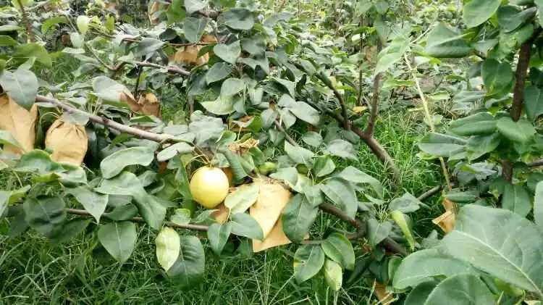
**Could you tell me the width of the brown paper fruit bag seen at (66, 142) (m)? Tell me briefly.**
I'd estimate 0.09 m.

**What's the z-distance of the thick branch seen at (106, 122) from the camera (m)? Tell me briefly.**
Around 1.42 m.

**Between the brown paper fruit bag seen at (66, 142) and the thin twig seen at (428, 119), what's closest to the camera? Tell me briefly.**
The brown paper fruit bag is closer.

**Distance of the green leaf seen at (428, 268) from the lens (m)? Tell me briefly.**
The camera is 1.01 m from the green leaf seen at (428, 268).

